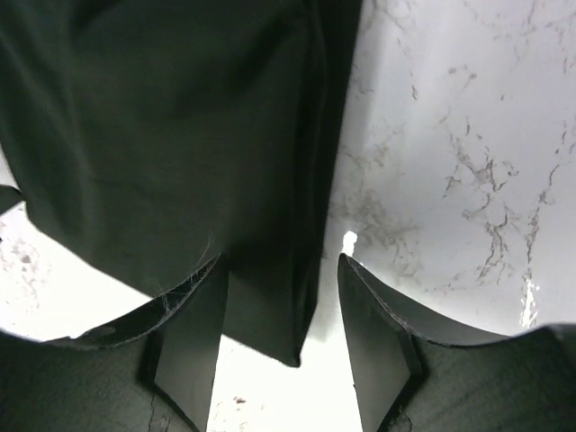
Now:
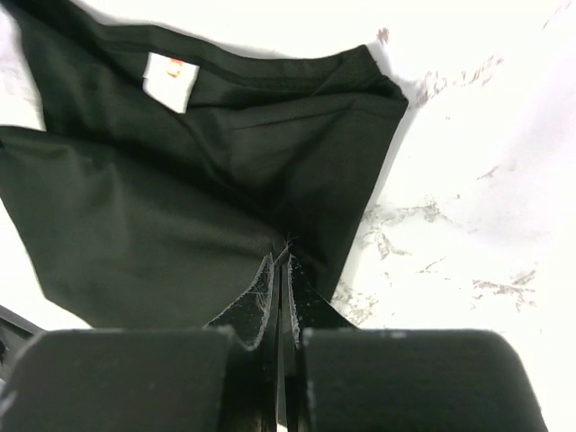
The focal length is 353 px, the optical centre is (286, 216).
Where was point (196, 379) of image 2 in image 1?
on the gripper
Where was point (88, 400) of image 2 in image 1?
on the gripper
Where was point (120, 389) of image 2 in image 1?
on the gripper
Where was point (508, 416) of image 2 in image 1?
on the gripper
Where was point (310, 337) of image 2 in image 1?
on the gripper
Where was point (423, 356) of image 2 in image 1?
on the gripper
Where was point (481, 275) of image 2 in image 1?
out of view
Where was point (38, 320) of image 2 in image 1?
out of view
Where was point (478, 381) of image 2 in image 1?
on the gripper
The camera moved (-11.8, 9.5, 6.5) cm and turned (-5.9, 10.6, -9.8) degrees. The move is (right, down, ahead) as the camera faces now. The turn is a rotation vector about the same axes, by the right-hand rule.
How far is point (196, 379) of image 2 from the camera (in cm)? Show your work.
In image 1: it moves with the camera, so can't triangulate
Depth by eye: about 3.1 cm
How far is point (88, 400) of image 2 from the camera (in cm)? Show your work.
In image 1: it moves with the camera, so can't triangulate
Depth by eye: about 3.0 cm
